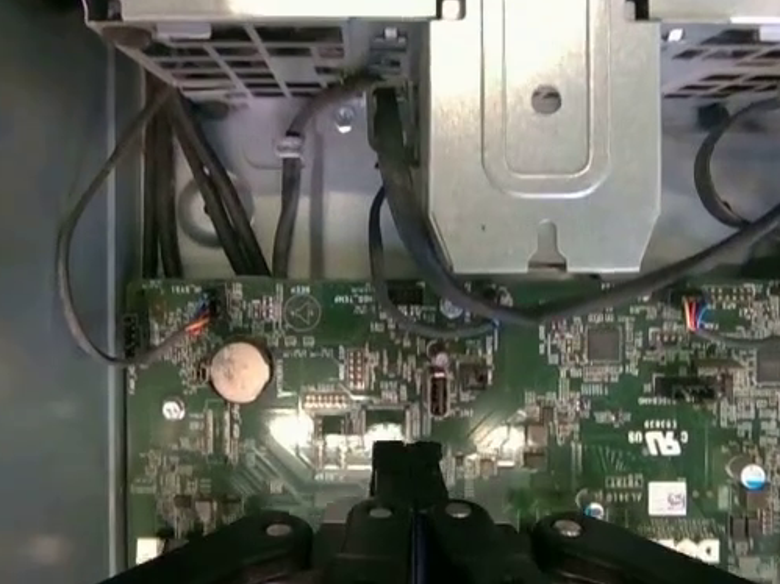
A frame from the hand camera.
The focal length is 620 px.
1. Work out how far the green board near (599, 373) is from the round battery near (241, 373). Roughly is fine. Write numbers in words.
five inches
2. How far away from the viewer does the round battery sit? Roughly is fine. Write numbers in words.
eight inches
3. What distance is the green board from the camera at? Roughly is fine. Write numbers in words.
eight inches
